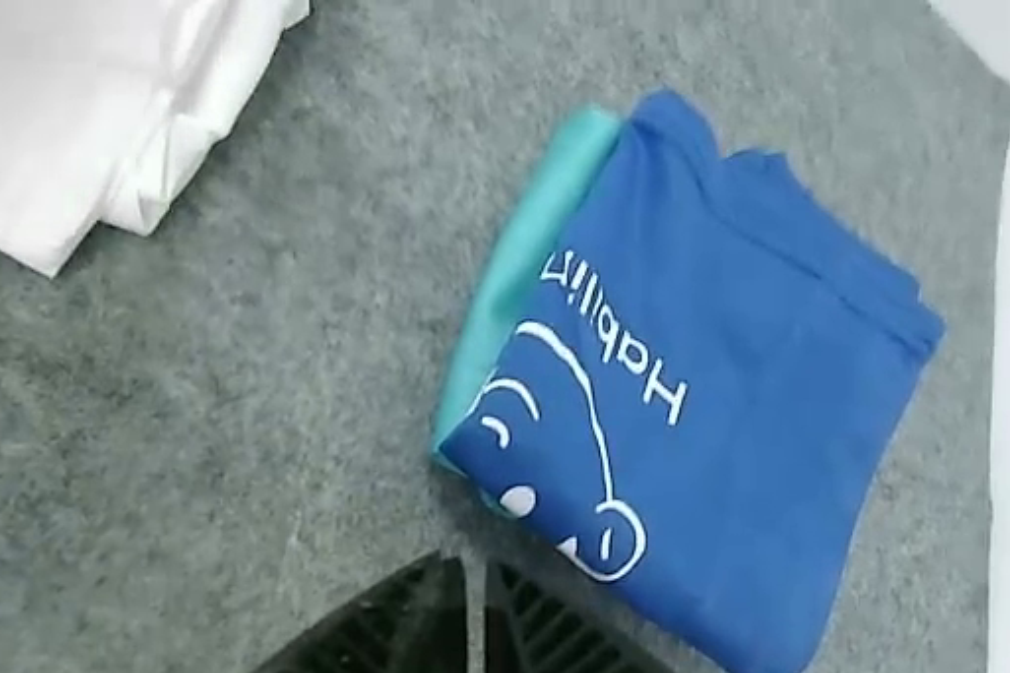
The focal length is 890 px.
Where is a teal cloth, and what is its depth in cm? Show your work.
Pixel: (583, 142)
Opposite edges: (485, 268), (531, 291)
Apparent size = sqrt((531 - 485)^2 + (291 - 268)^2) = 51 px
Physical size: about 1.8 cm
Distance = focal length * physical size / apparent size = 890 * 1.8 / 51 = 31.4 cm
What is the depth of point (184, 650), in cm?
23.7
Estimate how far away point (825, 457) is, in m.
0.350
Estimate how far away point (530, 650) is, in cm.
11.4
